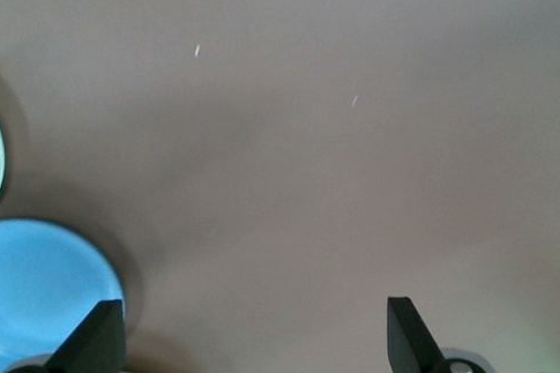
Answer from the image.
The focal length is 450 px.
- How far apart sideways are the gripper tips and the blue plate at column 14, row 285, and in what direction in inches? Digits only. Positive means right.
= -11.0
- From where this photo was taken, how far away is the blue plate at column 14, row 285 in inches? Digits only.
= 18.9
